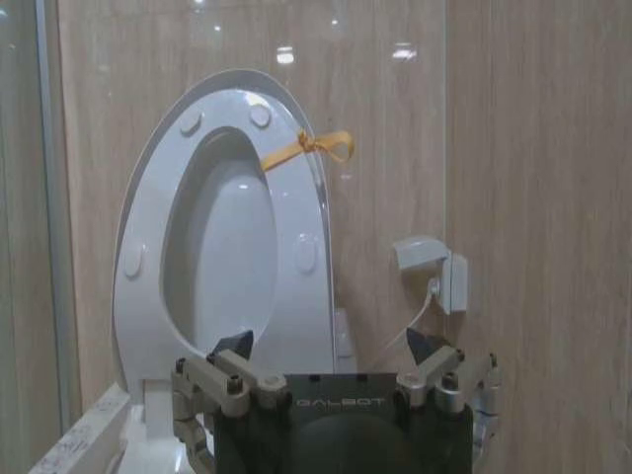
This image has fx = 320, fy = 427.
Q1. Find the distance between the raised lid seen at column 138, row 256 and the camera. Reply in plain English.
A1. From where the picture was taken, the raised lid seen at column 138, row 256 is about 21.2 in away.

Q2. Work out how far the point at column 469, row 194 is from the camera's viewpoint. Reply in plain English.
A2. The camera depth at the point at column 469, row 194 is 26.9 in.

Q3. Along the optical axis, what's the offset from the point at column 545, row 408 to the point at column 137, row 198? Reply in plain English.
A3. In this image, the point at column 137, row 198 is behind the point at column 545, row 408 by roughly 6.1 in.

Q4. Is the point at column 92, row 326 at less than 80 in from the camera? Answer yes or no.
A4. yes

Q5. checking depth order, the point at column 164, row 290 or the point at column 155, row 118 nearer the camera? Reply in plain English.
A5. When the point at column 164, row 290 and the point at column 155, row 118 are compared by distance to the camera, the closer is the point at column 164, row 290.

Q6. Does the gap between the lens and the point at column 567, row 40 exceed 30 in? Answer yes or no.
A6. no

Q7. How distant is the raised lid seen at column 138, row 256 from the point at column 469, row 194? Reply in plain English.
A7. The straight-line distance between the point at column 469, row 194 and the raised lid seen at column 138, row 256 is 25.6 in.

